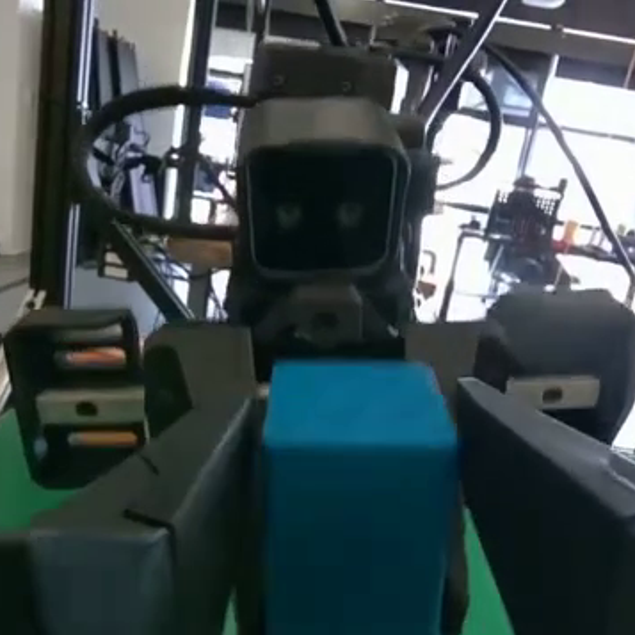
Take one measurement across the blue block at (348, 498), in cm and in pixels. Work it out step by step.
Physical size ≈ 3.2 cm
Opposite edges: (267, 498), (458, 498)
Size in pixels = 458 − 267 = 191 px
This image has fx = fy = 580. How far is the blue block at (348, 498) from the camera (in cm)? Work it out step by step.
Depth = focal length × physical size ÷ size in pixels = 580 × 3.2 ÷ 191 = 9.7 cm
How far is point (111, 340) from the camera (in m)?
0.170
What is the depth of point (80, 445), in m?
0.177
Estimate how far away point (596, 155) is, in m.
3.581
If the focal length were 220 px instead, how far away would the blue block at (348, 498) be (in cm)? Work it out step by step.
Depth = focal length × physical size ÷ size in pixels = 220 × 3.2 ÷ 191 = 3.7 cm
